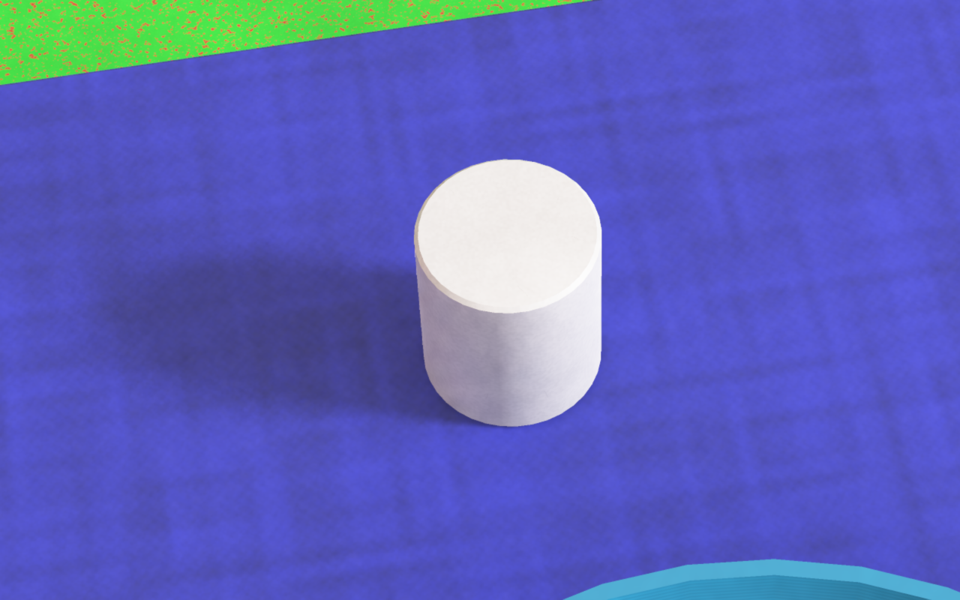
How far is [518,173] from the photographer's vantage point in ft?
1.84

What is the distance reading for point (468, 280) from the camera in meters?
0.55

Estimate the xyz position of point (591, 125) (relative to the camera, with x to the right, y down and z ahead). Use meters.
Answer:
(0.022, -0.035, 0.616)

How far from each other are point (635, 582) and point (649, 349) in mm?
85

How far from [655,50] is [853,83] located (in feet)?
0.13

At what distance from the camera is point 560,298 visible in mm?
546

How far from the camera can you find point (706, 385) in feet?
1.91

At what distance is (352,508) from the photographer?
1.866ft

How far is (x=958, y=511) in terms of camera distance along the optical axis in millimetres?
564

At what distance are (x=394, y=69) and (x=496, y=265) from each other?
8.9 cm

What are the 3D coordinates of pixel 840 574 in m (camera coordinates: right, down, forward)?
(0.060, 0.046, 0.509)

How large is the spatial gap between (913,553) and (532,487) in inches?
2.80

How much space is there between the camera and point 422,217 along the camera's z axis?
55.6cm

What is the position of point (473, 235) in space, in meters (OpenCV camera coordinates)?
(-0.001, -0.012, 0.553)

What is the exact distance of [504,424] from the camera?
57.6cm

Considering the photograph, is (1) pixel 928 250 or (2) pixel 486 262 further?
(1) pixel 928 250

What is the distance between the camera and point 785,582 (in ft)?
1.67

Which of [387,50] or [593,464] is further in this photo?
[387,50]

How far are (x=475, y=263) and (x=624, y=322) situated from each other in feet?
0.17
